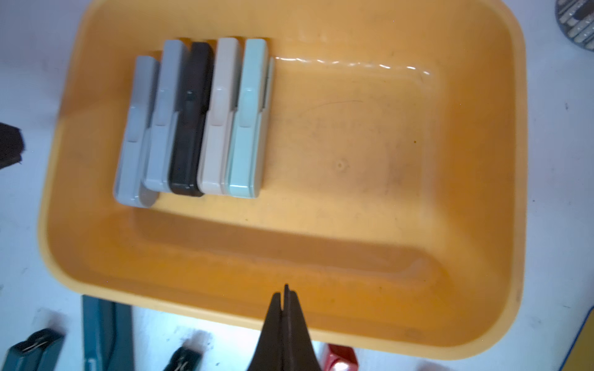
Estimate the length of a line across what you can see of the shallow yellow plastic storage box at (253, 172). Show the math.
True span ≈ 37.0 cm
Opposite edges: (49, 166), (525, 181)
Span in the image = √((525 - 49)² + (181 - 166)²) = 476 px
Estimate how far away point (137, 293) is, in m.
0.155
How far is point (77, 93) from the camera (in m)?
0.198
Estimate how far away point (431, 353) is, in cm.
13.4
